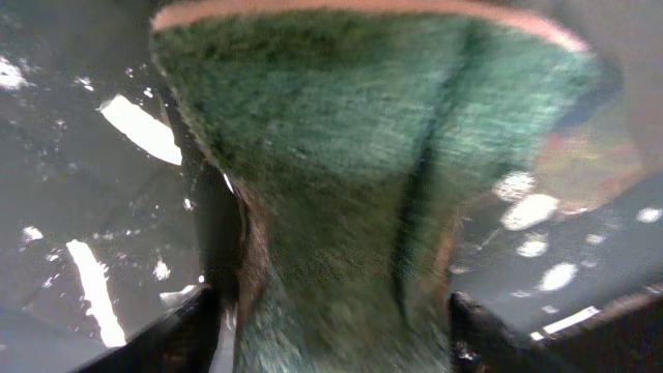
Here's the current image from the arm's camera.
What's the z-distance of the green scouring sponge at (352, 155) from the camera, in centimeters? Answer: 6.6 centimetres.
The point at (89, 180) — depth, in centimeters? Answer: 7.5 centimetres.
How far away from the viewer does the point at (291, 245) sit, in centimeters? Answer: 7.4 centimetres.
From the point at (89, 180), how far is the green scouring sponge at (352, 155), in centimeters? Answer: 6.0 centimetres.
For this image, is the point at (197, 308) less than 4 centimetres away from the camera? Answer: No.
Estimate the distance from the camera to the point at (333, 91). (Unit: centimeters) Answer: 6.1 centimetres.
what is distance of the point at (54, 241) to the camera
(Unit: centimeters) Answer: 8.4 centimetres.
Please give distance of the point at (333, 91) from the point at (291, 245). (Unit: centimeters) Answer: 3.4 centimetres.
